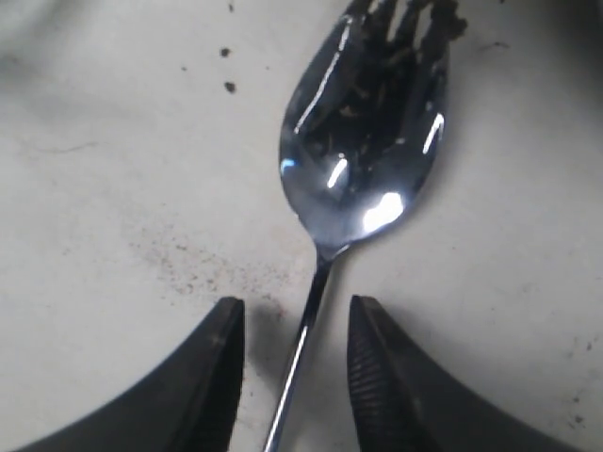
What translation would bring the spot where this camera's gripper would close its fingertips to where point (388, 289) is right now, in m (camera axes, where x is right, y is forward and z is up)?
(0.025, 0.008, 0.009)

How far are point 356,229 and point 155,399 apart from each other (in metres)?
0.063

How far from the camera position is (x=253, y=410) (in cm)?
13.6

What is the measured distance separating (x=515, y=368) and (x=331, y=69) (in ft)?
0.325

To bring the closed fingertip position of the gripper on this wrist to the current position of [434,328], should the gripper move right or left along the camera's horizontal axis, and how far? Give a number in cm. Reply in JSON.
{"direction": "right", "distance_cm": 3.8}

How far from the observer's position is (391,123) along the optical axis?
0.109 metres

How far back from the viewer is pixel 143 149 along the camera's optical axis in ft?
0.391

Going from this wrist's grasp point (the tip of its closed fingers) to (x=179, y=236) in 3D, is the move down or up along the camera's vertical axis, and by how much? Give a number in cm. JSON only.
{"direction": "up", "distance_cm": 2.4}

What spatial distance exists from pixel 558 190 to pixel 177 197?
0.328 ft

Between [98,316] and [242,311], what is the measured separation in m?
0.047

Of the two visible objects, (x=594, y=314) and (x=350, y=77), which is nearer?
(x=350, y=77)

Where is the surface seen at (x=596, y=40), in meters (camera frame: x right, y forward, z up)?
(0.073, 0.115, 0.041)

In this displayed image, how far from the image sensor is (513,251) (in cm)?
12.6

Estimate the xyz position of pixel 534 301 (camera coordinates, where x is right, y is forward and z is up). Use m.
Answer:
(0.065, 0.130, -0.026)

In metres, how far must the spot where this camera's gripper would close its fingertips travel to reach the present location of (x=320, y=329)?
0.013

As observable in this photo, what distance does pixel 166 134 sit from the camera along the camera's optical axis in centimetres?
11.8

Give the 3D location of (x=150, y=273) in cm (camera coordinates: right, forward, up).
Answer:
(-4.1, 12.7, -1.8)

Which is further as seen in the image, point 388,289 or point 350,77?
point 388,289

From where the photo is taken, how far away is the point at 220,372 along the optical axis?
3.39 inches

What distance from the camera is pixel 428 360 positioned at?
87 mm

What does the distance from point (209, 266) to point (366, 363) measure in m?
0.051

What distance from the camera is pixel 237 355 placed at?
0.104 metres

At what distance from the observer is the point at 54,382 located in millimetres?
133

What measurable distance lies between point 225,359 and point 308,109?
5.8cm
